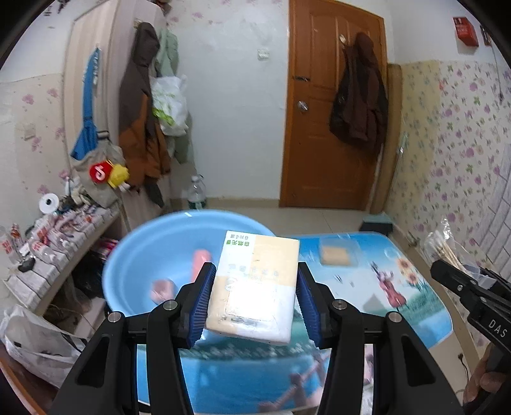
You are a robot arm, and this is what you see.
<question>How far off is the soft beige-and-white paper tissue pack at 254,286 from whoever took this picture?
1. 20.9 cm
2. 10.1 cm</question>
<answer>2. 10.1 cm</answer>
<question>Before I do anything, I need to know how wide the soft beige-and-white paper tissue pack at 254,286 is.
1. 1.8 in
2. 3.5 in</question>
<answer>1. 1.8 in</answer>
